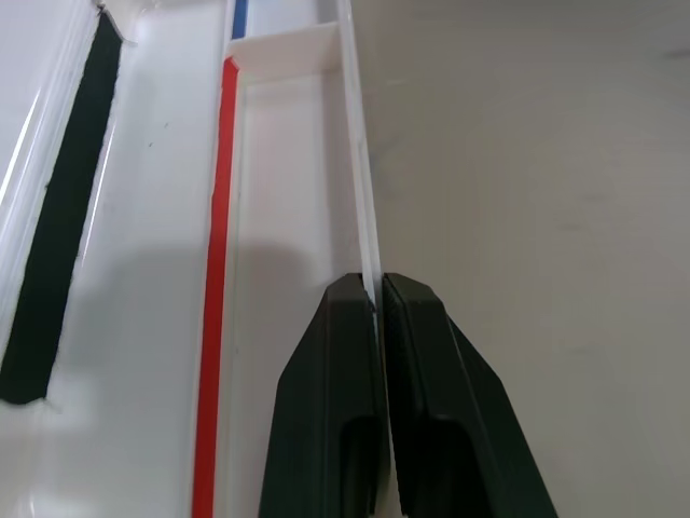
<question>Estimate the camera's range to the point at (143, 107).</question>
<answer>134 millimetres from the camera.</answer>
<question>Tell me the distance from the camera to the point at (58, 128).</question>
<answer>The camera is 115 millimetres from the point at (58, 128).</answer>
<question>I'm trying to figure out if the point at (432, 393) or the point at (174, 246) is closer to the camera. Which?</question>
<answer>The point at (432, 393), it seems.</answer>
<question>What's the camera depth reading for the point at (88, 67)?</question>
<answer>Maybe 128 millimetres.</answer>
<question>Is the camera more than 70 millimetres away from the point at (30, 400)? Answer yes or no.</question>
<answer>Yes</answer>
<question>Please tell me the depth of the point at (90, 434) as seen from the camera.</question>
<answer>The point at (90, 434) sits about 97 millimetres away.</answer>
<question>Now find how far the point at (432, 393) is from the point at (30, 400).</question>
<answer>Around 96 millimetres.</answer>
